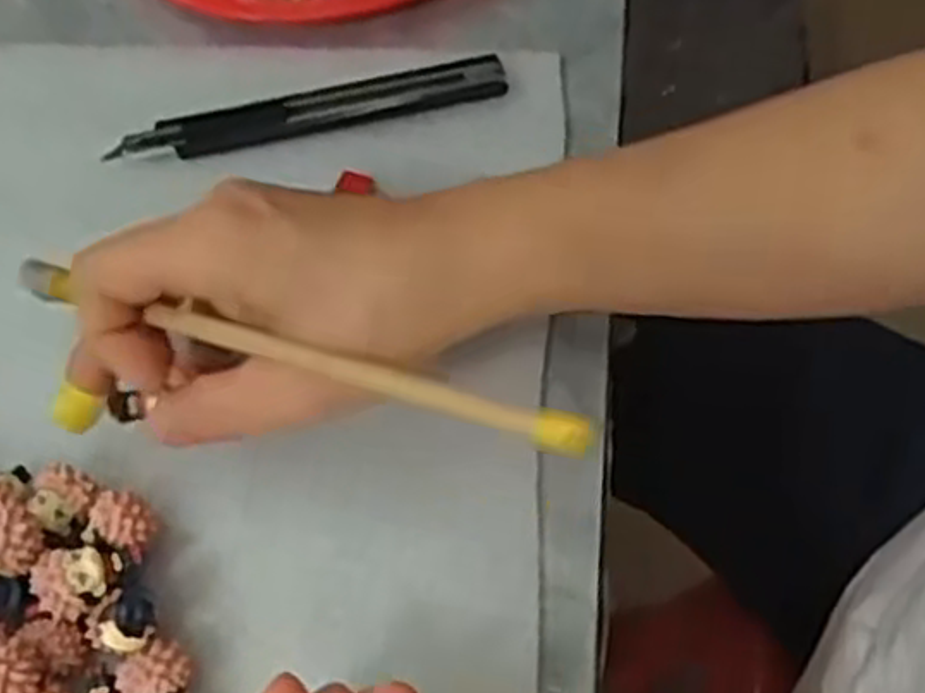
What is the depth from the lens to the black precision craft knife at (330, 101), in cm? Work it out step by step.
Edges: (104, 155), (507, 73)
Physical size across the line of sight ≈ 14.3 cm
Size in pixels = sqrt((507 - 104)^2 + (155 - 73)^2) = 411 px
Focal length ≈ 1160 px
Distance = focal length * physical size / size in pixels = 1160 * 14.3 / 411 = 40.4 cm
